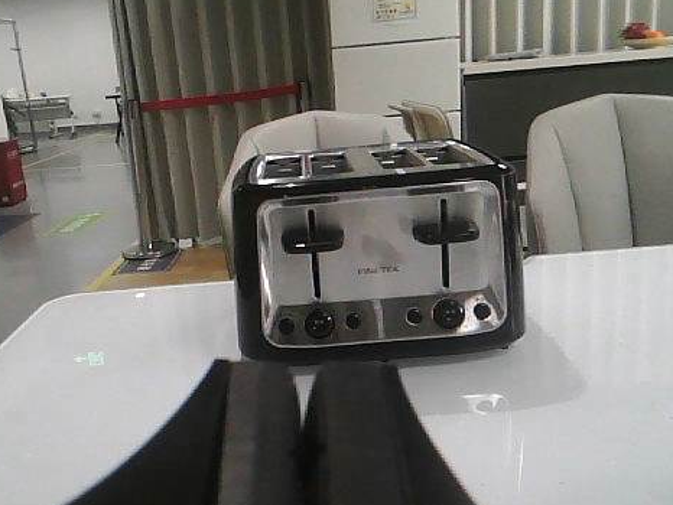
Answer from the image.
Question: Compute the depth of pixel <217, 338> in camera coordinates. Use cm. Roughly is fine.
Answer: 75 centimetres.

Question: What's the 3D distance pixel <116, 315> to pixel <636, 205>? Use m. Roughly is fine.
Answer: 1.04 metres.

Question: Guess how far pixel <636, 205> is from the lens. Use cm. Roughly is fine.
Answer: 142 centimetres.

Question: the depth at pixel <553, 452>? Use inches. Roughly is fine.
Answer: 20 inches.

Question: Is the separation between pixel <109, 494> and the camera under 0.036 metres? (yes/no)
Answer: No.

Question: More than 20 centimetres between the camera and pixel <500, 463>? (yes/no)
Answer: Yes.

